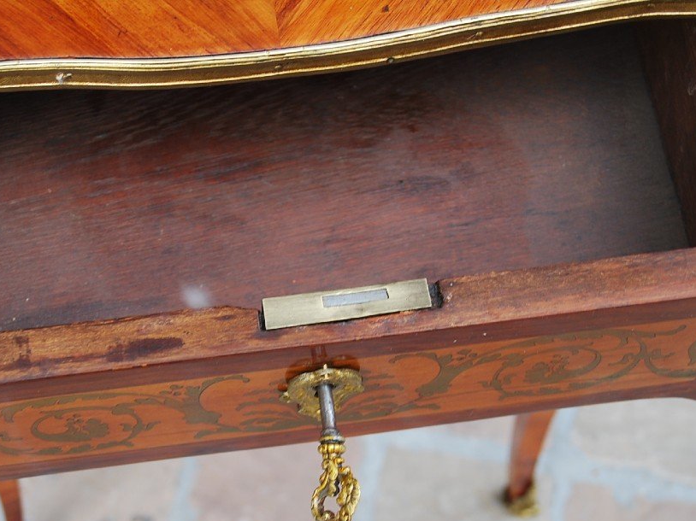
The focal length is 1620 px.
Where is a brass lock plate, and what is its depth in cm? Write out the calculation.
Location: (345, 303)
Edge pixels: (263, 313), (430, 293)
Apparent size = sqrt((430 - 263)**2 + (313 - 293)**2) = 168 px
True size ~ 6.2 cm
Depth = focal length * true size / apparent size = 1620 * 6.2 / 168 = 59.8 cm
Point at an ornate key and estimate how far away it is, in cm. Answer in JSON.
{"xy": [331, 445], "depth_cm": 61.5}
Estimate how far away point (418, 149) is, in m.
0.714
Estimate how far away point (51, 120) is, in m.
0.716
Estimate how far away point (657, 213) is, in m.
0.695
